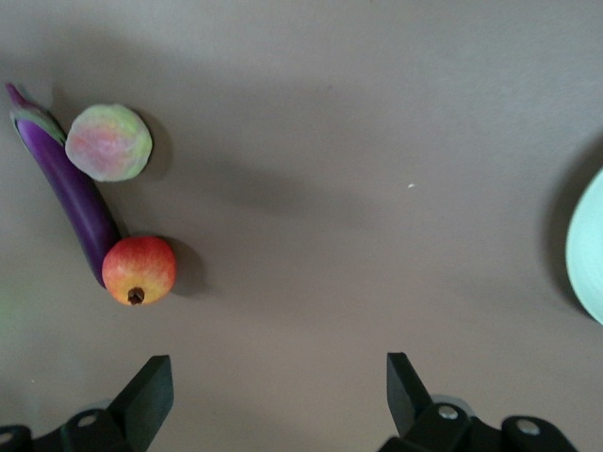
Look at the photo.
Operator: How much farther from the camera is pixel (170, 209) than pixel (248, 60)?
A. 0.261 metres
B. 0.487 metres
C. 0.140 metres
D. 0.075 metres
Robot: D
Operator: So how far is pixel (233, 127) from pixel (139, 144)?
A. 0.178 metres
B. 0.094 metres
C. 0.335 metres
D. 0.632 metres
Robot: B
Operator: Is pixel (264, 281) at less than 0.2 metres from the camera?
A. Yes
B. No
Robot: B
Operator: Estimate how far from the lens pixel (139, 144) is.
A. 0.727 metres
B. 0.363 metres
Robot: B
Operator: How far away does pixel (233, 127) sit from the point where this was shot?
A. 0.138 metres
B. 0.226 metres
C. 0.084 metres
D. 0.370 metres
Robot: D
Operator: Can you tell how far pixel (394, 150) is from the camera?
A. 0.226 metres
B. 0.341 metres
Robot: B
